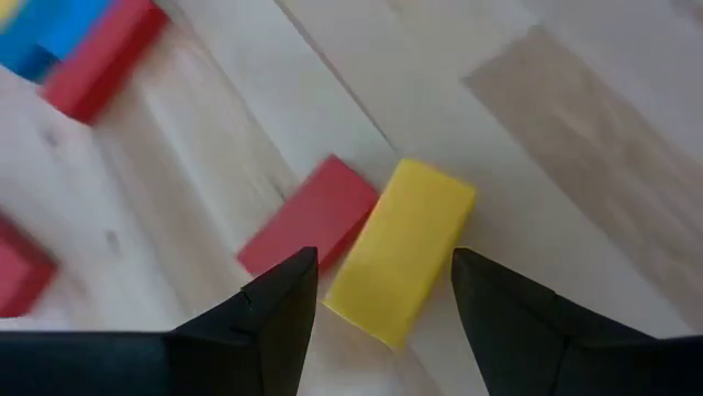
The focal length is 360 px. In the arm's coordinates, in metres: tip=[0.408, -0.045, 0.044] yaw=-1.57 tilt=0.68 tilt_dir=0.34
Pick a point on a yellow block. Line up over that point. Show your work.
Yellow block: at (400, 251)
Going straight down, the gripper lands at: (393, 266)
Error right in the image ≈ 0.003 m
Error up in the image ≈ 0.006 m
Image right, in the arm's axes = (cos(yaw), sin(yaw)) = (cos(-1.57), sin(-1.57)) = (0.001, -1.000)
Image up, in the arm's axes = (-sin(yaw), cos(yaw)) = (1.000, 0.001)
Move = error right × image right + error up × image up = 0.003 × (0.001, -1.000) + 0.006 × (1.000, 0.001) = (0.006, -0.003) m
New position = tip + move = (0.408, -0.045) + (0.006, -0.003) = (0.414, -0.048) m
Length of the move = √(0.006² + (-0.003)²) = 0.007 m
Lined up before moving (within 0.02 m)? 0.007 < 0.02, so yes
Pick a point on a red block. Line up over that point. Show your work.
Red block: at (309, 215)
Going straight down, the gripper lands at: (393, 266)
Error right in the image ≈ -0.035 m
Error up in the image ≈ 0.023 m
Image right, in the arm's axes = (cos(yaw), sin(yaw)) = (cos(-1.57), sin(-1.57)) = (0.001, -1.000)
Image up, in the arm's axes = (-sin(yaw), cos(yaw)) = (1.000, 0.001)
Move = error right × image right + error up × image up = -0.035 × (0.001, -1.000) + 0.023 × (1.000, 0.001) = (0.023, 0.035) m
New position = tip + move = (0.408, -0.045) + (0.023, 0.035) = (0.431, -0.010) m
Length of the move = √(0.023² + 0.035²) = 0.042 m
Lined up before moving (within 0.02 m)? 0.042 ≥ 0.02, so no
